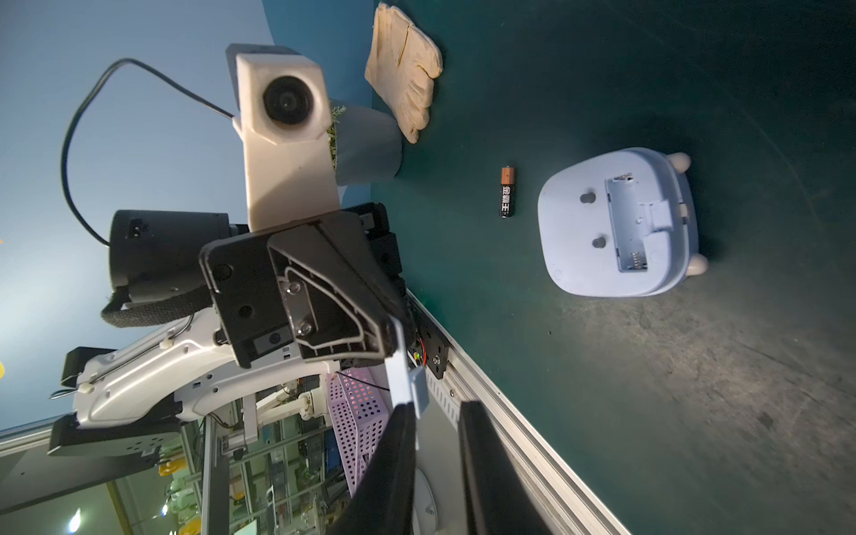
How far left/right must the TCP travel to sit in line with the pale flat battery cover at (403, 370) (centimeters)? It comes to 1.5 centimetres left.
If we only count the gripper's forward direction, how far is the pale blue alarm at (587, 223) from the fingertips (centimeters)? 13.2 centimetres in the pointing direction.
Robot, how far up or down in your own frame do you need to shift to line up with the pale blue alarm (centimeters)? You need 1.2 centimetres up.
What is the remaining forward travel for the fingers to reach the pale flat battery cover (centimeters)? The pale flat battery cover is 2.1 centimetres ahead.
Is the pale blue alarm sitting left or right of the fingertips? I'd say right.
